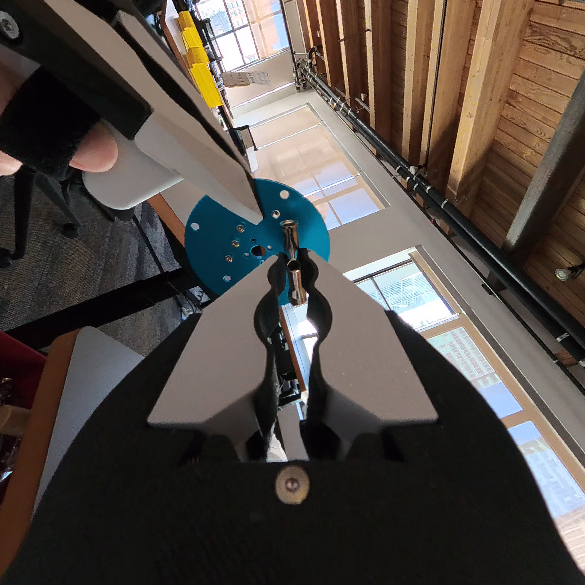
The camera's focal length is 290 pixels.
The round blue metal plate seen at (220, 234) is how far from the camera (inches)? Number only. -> 6.1
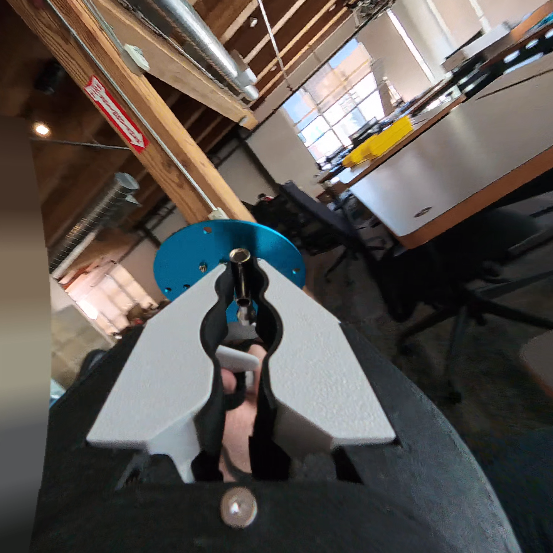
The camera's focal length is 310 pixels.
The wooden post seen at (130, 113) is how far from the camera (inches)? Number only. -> 68.3
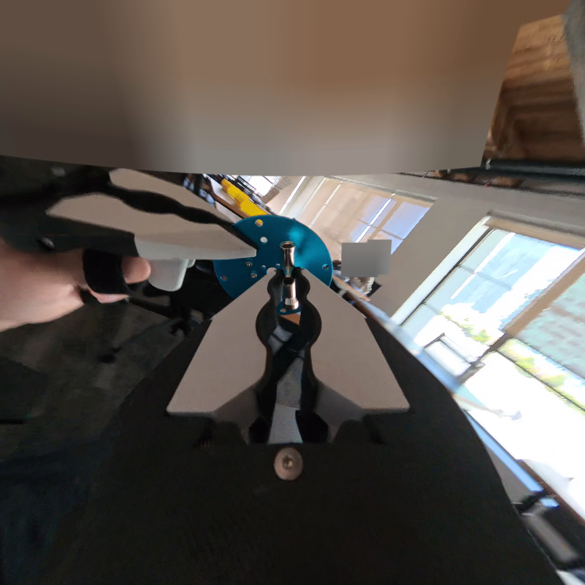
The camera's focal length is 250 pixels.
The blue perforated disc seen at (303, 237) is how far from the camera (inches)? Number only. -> 5.8
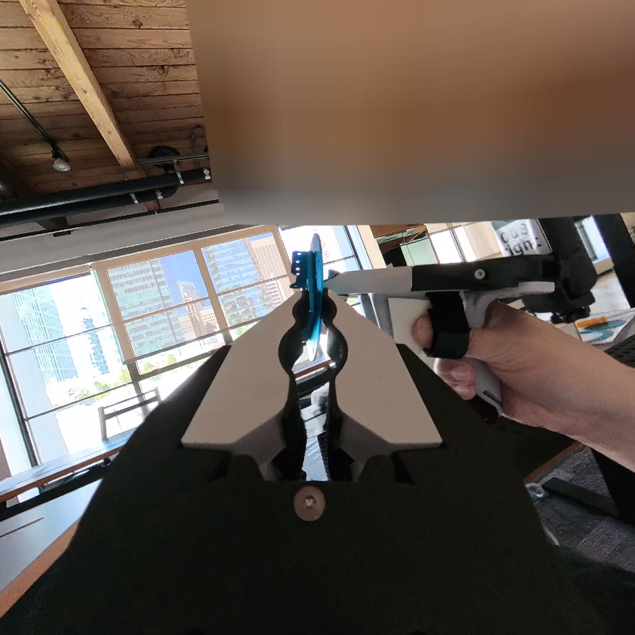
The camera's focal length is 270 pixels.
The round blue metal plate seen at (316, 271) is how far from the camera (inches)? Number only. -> 5.4
